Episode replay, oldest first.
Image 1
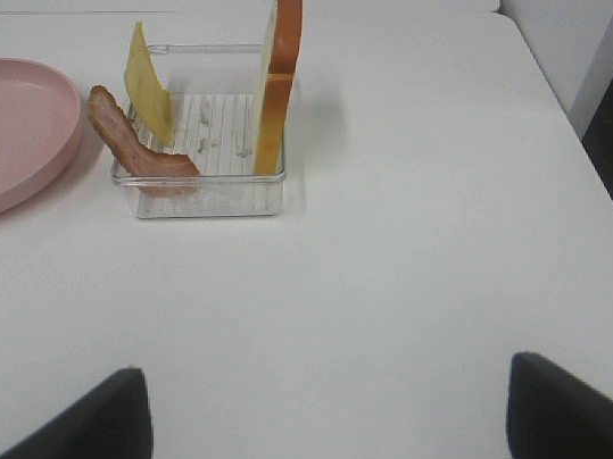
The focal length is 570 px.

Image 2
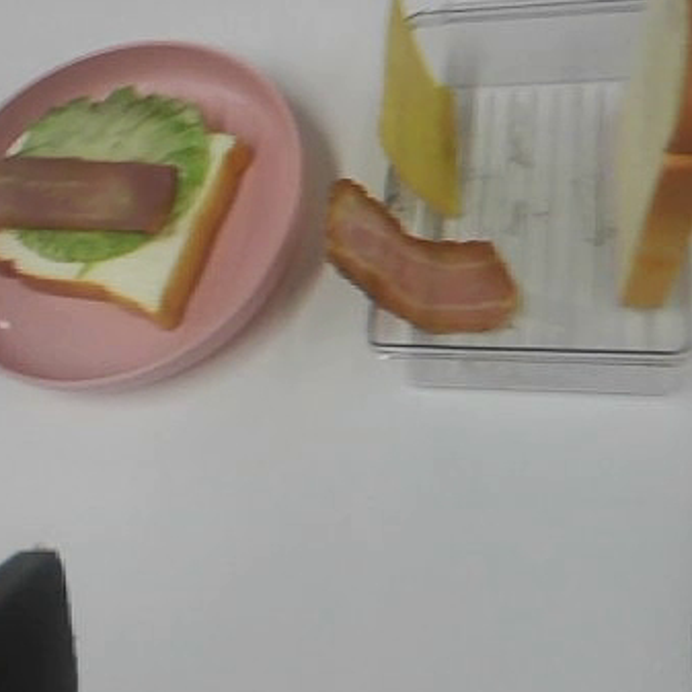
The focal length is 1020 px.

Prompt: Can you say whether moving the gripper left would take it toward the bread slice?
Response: No.

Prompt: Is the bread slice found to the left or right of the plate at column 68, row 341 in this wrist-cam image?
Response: Right.

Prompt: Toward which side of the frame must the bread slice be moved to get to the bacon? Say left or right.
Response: Left.

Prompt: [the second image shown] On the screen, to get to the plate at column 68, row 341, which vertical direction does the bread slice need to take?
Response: Down.

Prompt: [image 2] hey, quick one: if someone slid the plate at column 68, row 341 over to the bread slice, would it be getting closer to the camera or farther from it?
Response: Closer.

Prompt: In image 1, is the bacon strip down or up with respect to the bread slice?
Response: Down.

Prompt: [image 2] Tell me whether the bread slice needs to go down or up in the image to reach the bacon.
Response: Down.

